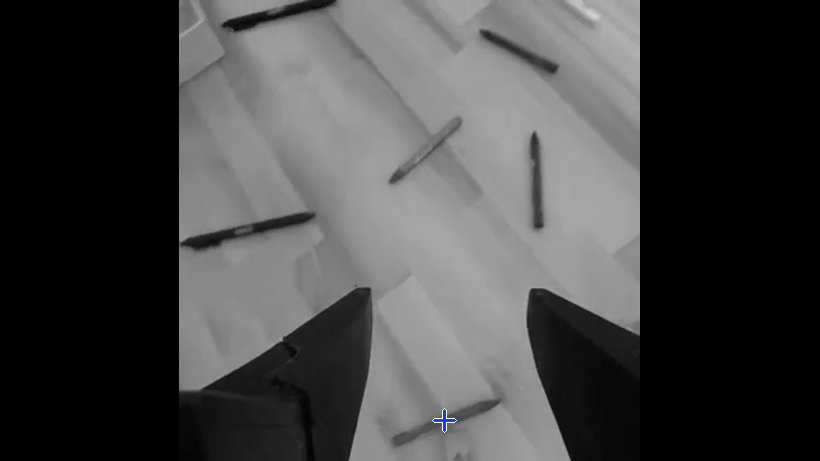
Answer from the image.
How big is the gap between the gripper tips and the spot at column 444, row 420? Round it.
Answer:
approximately 24 cm
